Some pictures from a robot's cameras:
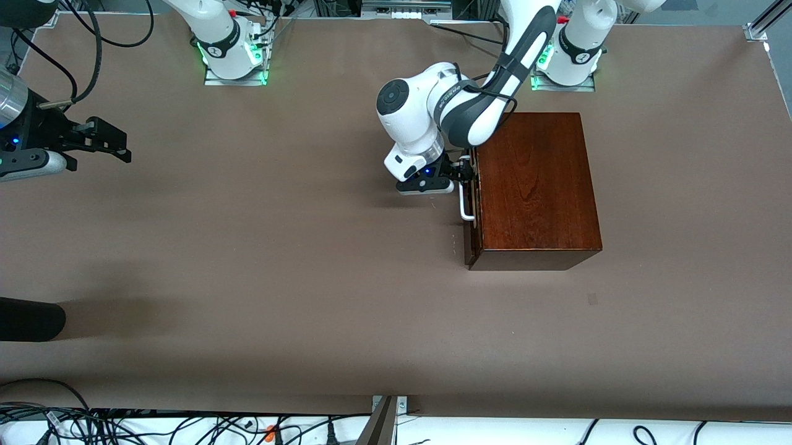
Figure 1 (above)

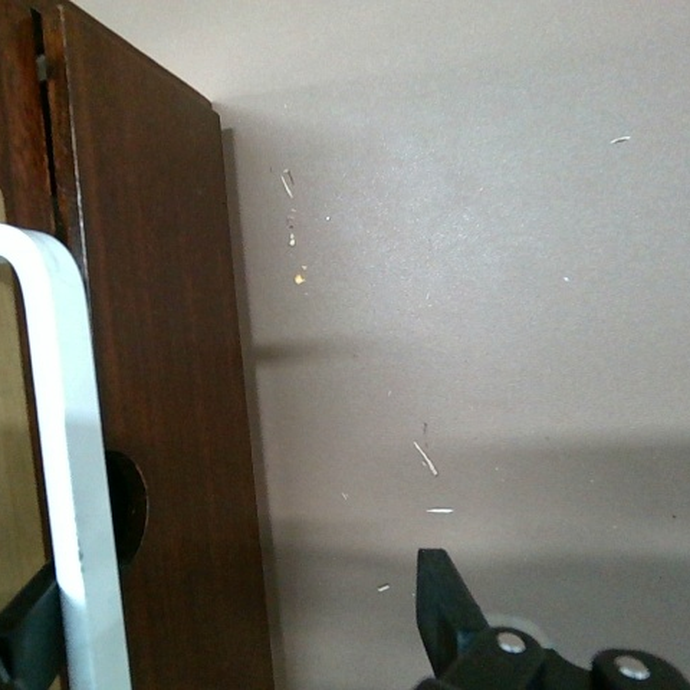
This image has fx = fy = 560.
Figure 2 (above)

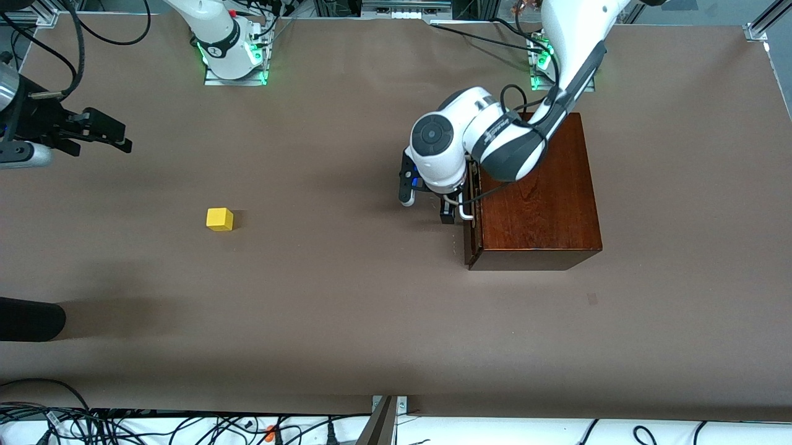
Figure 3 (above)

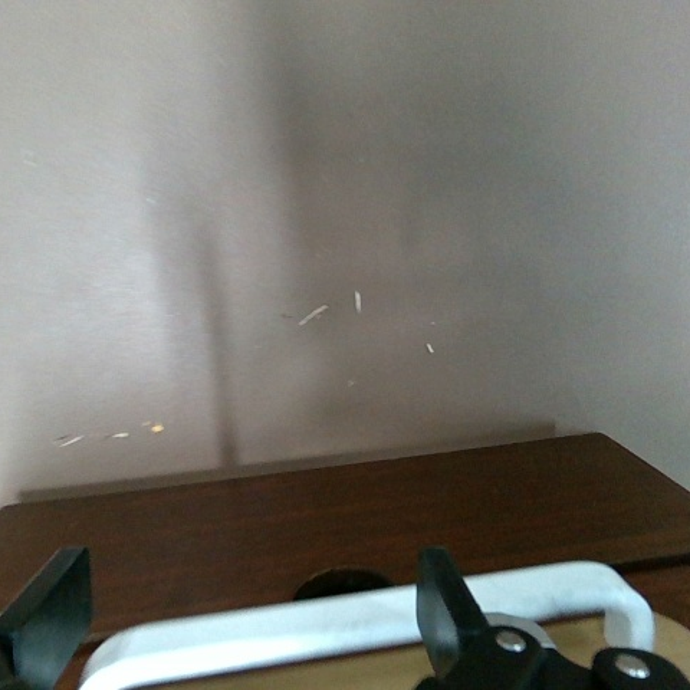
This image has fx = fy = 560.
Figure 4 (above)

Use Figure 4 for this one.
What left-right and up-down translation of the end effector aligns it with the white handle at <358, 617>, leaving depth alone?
right by 3.0 cm, then down by 1.4 cm
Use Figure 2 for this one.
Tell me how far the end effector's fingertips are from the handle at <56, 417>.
7.4 cm
